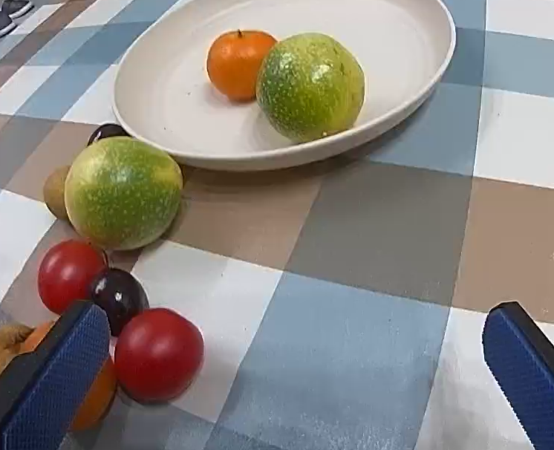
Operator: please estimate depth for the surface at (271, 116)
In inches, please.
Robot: Estimated at 8.5 in.
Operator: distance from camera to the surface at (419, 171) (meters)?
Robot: It's roughly 0.214 m from the lens.
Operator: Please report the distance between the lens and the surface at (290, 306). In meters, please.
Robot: Close to 0.187 m.
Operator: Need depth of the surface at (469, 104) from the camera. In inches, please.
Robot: 9.3 in.
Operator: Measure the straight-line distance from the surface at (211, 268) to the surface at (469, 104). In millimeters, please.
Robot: Best guess: 166 mm.
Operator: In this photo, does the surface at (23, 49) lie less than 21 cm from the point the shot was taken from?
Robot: No.
